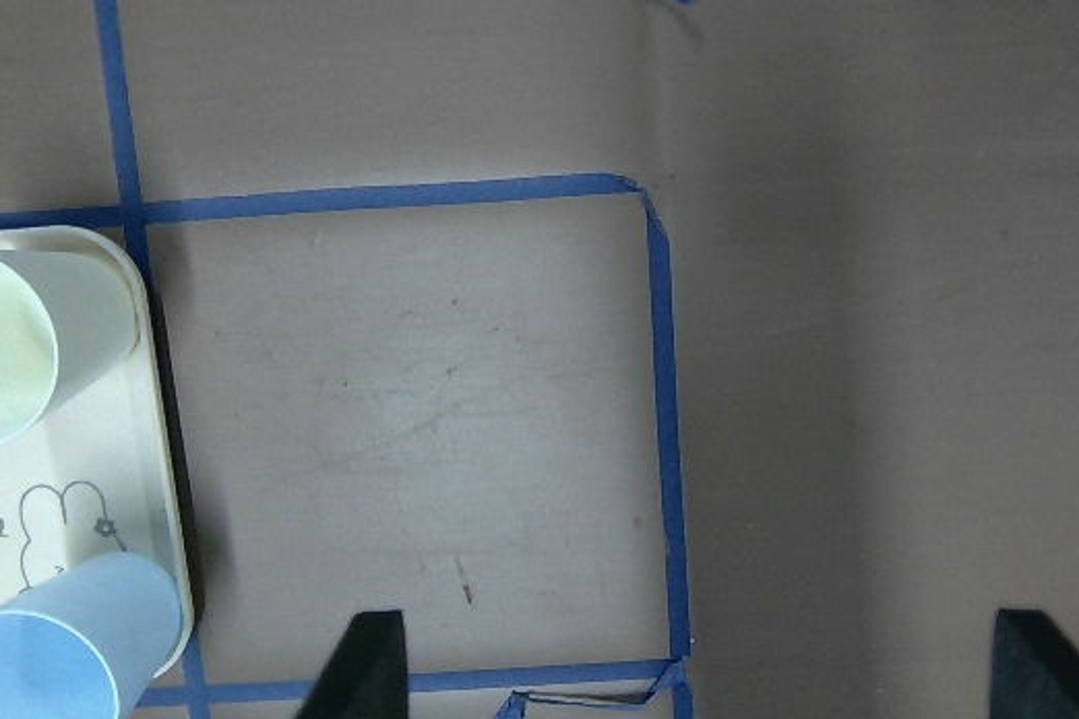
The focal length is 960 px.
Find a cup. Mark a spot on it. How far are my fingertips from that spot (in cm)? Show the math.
Where the fingertips would meet: pixel (707, 628), depth ≈ 16.0 cm
Cup: pixel (52, 317), depth ≈ 36.9 cm
Forward = object depth − fingertip depth = 36.9 − 16.0 = 20.9 cm
Right of the fingertips ≈ -23.6 cm
Down from the fingertips ≈ -4.5 cm
Straight-line distance = √(forward² + right² + down²) = √(20.9² + (-23.6)² + (-4.5)²) = 31.8 cm
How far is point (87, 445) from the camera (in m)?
0.458
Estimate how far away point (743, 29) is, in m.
0.429
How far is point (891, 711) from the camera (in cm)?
47.7
